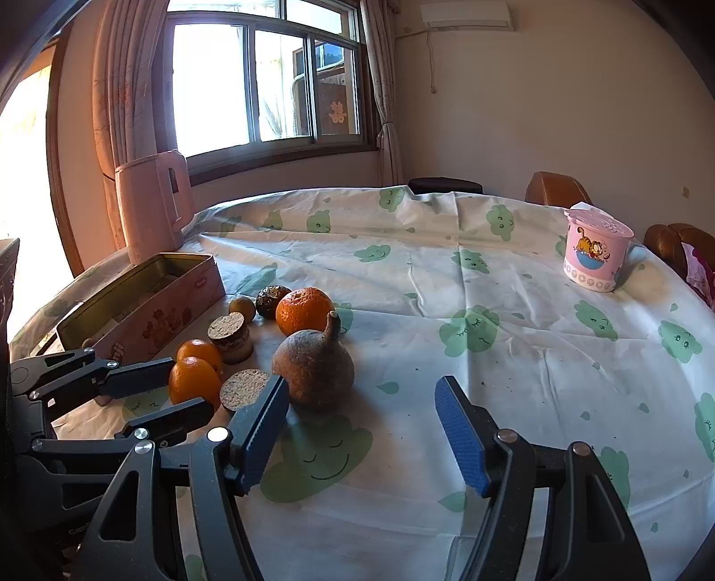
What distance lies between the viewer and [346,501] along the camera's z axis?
10.9 cm

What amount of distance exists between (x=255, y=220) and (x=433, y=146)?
226.5cm

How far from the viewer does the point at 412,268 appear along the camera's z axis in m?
0.301

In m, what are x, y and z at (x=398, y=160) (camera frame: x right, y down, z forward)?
(0.333, -1.303, 2.155)

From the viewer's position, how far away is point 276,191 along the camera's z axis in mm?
1478

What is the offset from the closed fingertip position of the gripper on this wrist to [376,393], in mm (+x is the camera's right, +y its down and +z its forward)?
(9, 17, 38)

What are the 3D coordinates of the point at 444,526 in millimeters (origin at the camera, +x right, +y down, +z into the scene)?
(38, 99, 91)

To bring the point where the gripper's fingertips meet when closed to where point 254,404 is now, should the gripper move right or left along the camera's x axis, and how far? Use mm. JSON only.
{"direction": "left", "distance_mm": 40}

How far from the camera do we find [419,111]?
1.984 m

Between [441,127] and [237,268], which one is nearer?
[237,268]

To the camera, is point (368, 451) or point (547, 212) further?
point (547, 212)

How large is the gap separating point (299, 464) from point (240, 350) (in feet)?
0.328

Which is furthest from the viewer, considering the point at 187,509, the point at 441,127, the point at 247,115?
the point at 441,127

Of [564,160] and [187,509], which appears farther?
[564,160]

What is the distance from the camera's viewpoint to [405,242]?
375mm

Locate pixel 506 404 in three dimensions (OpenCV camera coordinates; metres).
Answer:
(0.091, 0.061, 0.147)

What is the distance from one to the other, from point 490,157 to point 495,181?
0.216 metres

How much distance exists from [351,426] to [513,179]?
246.7 cm

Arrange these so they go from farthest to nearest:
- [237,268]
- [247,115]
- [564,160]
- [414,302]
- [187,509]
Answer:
[564,160] → [247,115] → [237,268] → [414,302] → [187,509]

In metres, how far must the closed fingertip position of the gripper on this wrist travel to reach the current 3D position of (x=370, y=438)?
0.037

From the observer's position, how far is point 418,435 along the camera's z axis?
0.452 feet

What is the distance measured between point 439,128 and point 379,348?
2.510m

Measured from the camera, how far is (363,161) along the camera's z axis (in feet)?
6.654

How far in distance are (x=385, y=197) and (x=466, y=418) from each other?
398 millimetres

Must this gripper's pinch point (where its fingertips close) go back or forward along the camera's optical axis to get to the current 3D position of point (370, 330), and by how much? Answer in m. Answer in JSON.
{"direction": "forward", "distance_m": 0.092}

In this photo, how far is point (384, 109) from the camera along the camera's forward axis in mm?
1845

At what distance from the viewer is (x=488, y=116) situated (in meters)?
1.700
